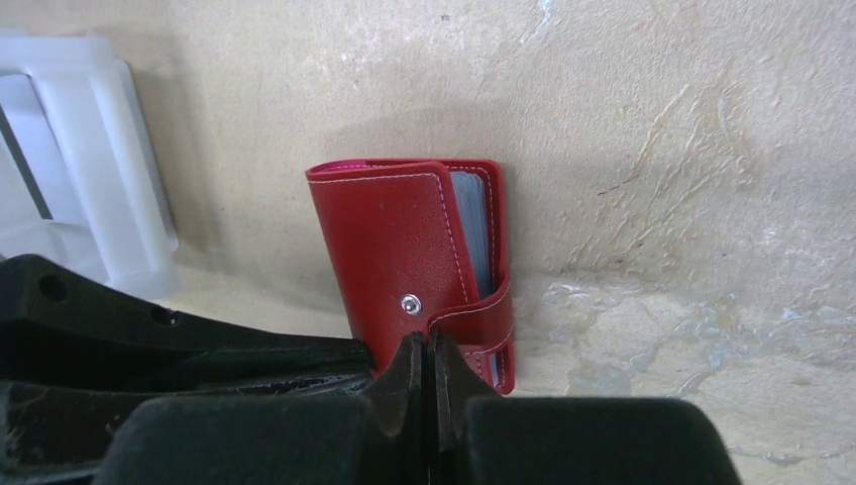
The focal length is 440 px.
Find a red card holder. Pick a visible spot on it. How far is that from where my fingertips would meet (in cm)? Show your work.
Where the fingertips would meet: pixel (428, 355), depth ≈ 14.6 cm
Red card holder: pixel (385, 199), depth ≈ 14.2 cm
Forward = object depth − fingertip depth = 14.2 − 14.6 = -0.4 cm
Right of the fingertips ≈ -1.4 cm
Down from the fingertips ≈ -5.1 cm
Straight-line distance = √(forward² + right² + down²) = √((-0.4)² + (-1.4)² + (-5.1)²) = 5.3 cm
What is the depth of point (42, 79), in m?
0.173
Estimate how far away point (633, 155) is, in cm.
14.2
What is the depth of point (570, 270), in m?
0.166
